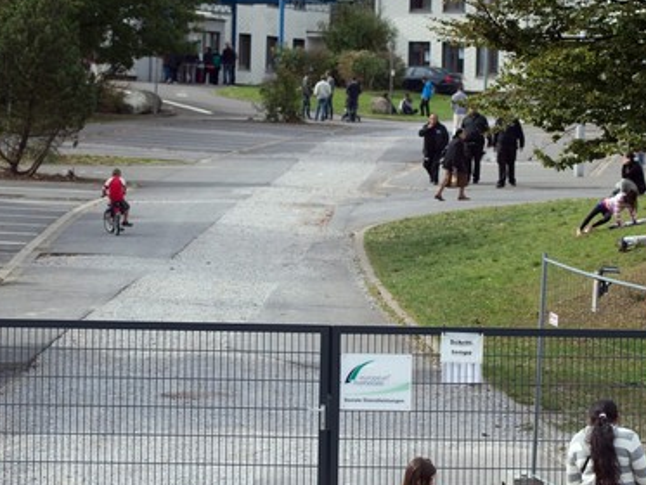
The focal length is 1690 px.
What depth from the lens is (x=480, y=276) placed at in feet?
89.9

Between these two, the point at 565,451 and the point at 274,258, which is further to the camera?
the point at 274,258

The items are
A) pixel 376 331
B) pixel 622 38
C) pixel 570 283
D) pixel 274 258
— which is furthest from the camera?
pixel 274 258

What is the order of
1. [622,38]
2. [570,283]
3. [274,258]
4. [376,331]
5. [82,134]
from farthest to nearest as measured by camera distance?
[82,134] → [274,258] → [570,283] → [622,38] → [376,331]

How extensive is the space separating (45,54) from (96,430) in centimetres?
3045

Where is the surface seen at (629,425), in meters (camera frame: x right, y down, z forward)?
(2.17, 1.29, 11.89)

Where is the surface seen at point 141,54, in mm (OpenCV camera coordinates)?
(-6481, -6706, 60842)

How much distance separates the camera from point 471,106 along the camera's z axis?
2472 centimetres

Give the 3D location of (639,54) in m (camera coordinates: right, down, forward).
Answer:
(4.11, -2.44, 21.83)

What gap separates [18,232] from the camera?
33035 mm

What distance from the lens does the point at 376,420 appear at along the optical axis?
11.2 meters

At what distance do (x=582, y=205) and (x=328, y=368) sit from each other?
78.6 ft

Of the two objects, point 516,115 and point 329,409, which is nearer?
point 329,409

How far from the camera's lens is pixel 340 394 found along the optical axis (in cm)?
1106

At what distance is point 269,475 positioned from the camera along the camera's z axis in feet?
38.5

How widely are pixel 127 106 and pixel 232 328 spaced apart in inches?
1997

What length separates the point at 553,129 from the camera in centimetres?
2300

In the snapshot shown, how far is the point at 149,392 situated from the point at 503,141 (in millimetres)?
30354

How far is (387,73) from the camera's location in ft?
239

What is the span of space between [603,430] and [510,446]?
2.38 m

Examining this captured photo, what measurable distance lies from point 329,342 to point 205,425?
1.00 meters

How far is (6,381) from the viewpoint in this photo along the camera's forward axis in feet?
39.4

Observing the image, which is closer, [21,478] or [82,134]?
[21,478]
